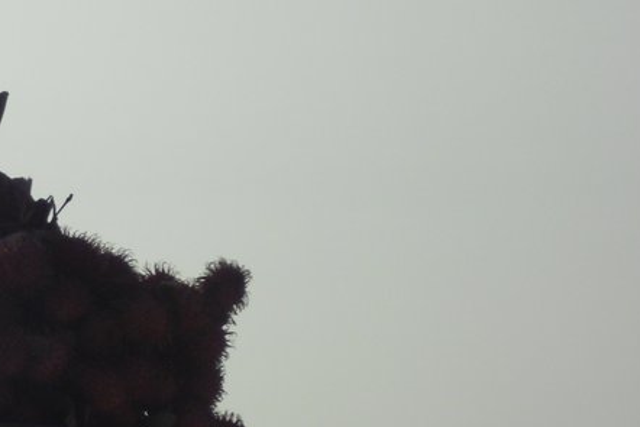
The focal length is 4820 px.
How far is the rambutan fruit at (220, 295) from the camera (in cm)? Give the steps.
Opposite edges: (223, 258), (223, 324)
Physical size ≈ 5.6 cm
Size in the image = 324 − 258 = 66 px
Distance from the camera = focal length × physical size ÷ size in the image = 4820 × 5.6 ÷ 66 = 409.0 cm
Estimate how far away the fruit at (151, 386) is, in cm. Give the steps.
Opposite edges: (129, 383), (177, 383)
Physical size ≈ 4.1 cm
Size in the image = 177 − 129 = 48 px
Distance from the camera = focal length × physical size ÷ size in the image = 4820 × 4.1 ÷ 48 = 411.7 cm
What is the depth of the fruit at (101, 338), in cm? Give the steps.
Opposite edges: (101, 312), (101, 359)
Physical size ≈ 4.1 cm
Size in the image = 359 − 312 = 47 px
Distance from the camera = focal length × physical size ÷ size in the image = 4820 × 4.1 ÷ 47 = 420.5 cm
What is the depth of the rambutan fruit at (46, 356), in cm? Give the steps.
Opposite edges: (48, 333), (48, 385)
Physical size ≈ 4.3 cm
Size in the image = 385 − 333 = 52 px
Distance from the camera = focal length × physical size ÷ size in the image = 4820 × 4.3 ÷ 52 = 398.6 cm
